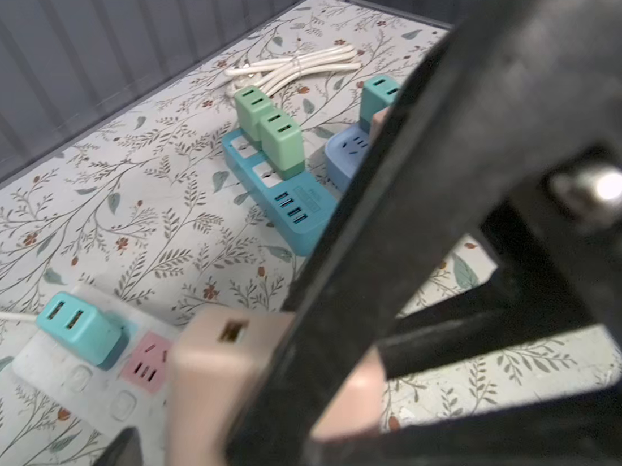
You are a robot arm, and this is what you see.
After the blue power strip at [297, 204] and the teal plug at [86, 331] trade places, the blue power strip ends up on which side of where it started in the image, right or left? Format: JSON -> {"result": "left"}
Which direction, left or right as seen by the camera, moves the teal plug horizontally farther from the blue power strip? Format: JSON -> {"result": "left"}
